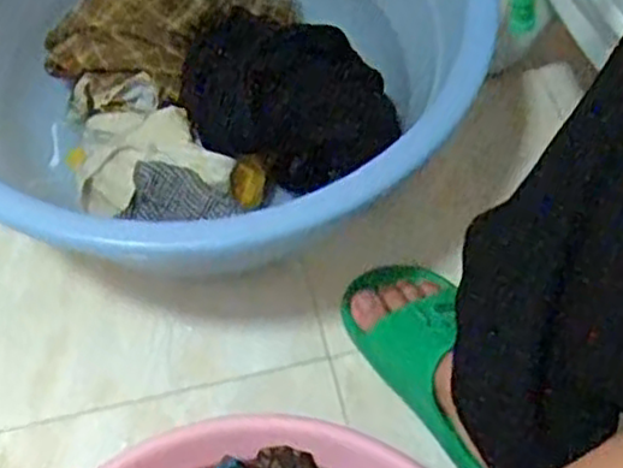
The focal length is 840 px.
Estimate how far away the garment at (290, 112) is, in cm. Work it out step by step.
Endpoints: (181, 104), (393, 104)
Real size ≈ 20.3 cm
Size in pixels = 393 - 181 = 212 px
Distance = focal length · real size / size in pixels = 840 · 20.3 / 212 = 80.4 cm
